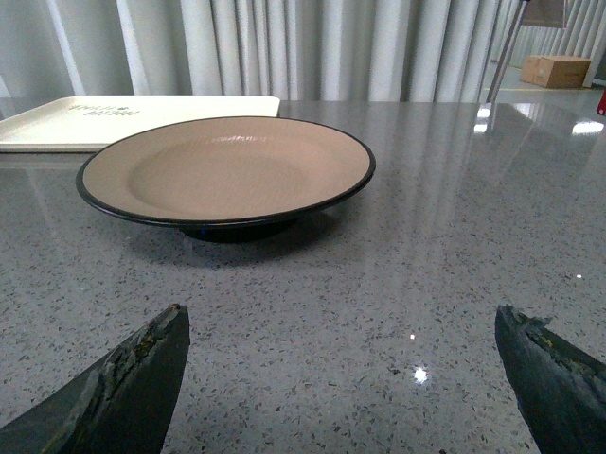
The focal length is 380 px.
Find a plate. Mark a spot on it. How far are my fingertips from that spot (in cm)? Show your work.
Where the fingertips would meet: pixel (332, 316), depth ≈ 10.0 cm
Plate: pixel (228, 165), depth ≈ 35.4 cm
Ahead = object depth - fingertip depth = 35.4 - 10.0 = 25.4 cm
Right of the fingertips ≈ -7.8 cm
Down from the fingertips ≈ -8.4 cm
Distance = sqrt(ahead^2 + right^2 + down^2) = sqrt(25.4^2 + (-7.8)^2 + (-8.4)^2) = 27.9 cm
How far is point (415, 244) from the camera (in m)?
0.278
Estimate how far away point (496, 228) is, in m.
0.300
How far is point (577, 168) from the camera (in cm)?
41.9
